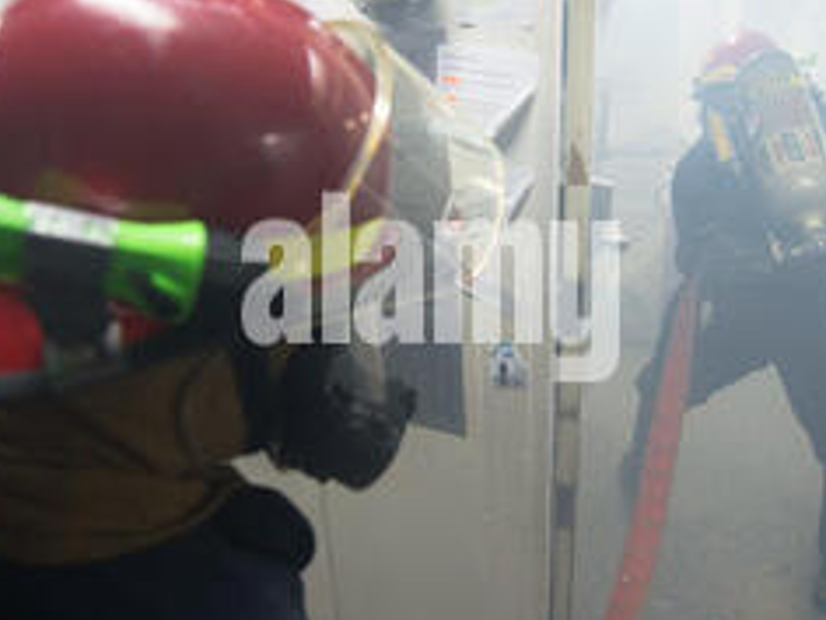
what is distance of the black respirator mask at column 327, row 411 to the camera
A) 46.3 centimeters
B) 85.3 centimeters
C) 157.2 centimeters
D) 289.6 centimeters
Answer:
A)
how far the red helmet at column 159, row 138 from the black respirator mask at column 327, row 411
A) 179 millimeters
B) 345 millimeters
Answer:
A)
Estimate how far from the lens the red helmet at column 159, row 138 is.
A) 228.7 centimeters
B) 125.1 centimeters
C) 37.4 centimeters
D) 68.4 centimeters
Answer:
C)
